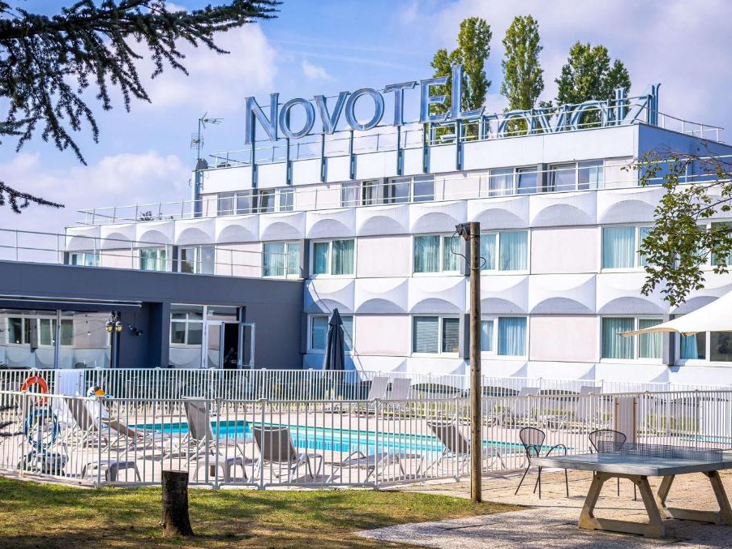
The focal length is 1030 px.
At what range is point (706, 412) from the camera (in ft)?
64.3

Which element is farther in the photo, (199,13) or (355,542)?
(355,542)

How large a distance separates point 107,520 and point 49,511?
0.90m

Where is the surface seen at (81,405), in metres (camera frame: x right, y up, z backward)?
(-3.97, -1.83, -14.30)

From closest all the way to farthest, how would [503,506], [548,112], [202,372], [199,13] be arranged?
[199,13], [503,506], [202,372], [548,112]

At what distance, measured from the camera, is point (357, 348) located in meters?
35.6

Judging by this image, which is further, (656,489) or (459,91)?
(459,91)

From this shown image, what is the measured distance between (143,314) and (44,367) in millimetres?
3968

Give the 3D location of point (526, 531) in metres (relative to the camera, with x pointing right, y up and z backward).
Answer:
(1.62, -2.60, -10.45)

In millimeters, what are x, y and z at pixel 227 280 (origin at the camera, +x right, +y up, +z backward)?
(-4675, -191, -34703)

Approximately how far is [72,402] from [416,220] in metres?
20.8

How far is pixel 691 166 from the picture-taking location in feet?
116

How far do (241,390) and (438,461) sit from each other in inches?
537

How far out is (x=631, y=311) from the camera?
96.7 feet

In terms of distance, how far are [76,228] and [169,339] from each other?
45.6ft

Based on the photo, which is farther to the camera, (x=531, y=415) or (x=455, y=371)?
(x=455, y=371)

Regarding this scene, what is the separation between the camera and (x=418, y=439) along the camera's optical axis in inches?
580

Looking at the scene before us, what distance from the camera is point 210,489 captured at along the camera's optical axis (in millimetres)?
12893

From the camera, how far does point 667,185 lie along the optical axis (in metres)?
14.8

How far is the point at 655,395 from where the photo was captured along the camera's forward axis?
18.9 m

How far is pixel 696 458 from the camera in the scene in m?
11.0

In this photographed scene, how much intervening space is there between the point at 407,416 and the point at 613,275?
16.7m

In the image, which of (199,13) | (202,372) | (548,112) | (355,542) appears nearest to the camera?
(199,13)
